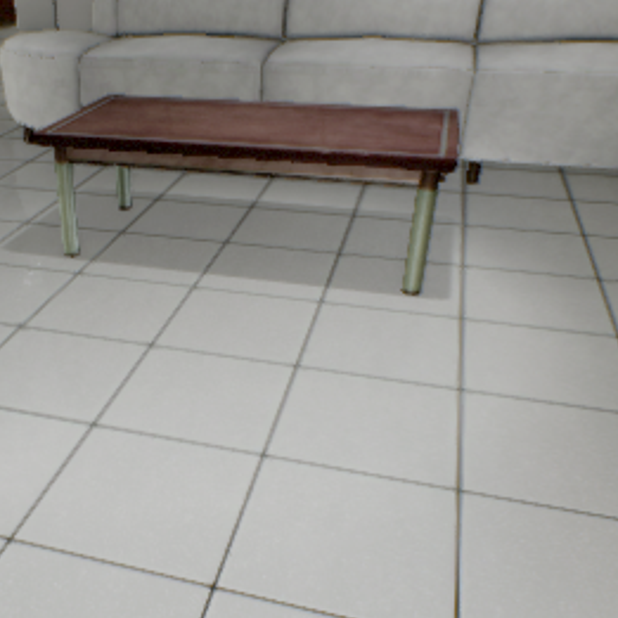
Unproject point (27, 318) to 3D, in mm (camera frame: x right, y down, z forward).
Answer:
(-1043, 36, 2661)

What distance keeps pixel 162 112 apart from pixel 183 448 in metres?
1.82

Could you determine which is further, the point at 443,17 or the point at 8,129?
the point at 8,129

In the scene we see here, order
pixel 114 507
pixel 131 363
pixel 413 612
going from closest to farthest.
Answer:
pixel 413 612, pixel 114 507, pixel 131 363

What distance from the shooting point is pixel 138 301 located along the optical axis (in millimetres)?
2844

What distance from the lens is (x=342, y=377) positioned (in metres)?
2.45

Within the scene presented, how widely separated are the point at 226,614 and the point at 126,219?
2.50 m

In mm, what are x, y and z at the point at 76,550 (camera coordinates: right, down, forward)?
(-537, 562, 1643)

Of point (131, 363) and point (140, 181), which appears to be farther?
point (140, 181)

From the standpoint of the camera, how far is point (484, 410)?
234cm

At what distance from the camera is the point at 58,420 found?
210 cm

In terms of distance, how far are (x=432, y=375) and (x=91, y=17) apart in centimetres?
385

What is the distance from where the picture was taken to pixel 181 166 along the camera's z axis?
9.74 feet

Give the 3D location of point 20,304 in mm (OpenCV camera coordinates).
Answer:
(-1110, -17, 2761)

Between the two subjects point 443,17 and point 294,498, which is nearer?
point 294,498

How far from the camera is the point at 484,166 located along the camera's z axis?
4.68 meters

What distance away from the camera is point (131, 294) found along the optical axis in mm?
2897

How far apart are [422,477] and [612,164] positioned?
2.71m

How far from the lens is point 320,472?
2.00 meters

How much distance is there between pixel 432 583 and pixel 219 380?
0.96 meters

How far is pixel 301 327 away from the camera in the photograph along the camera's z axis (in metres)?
2.74

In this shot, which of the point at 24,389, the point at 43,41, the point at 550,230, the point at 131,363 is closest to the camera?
the point at 24,389

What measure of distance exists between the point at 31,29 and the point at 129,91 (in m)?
1.37
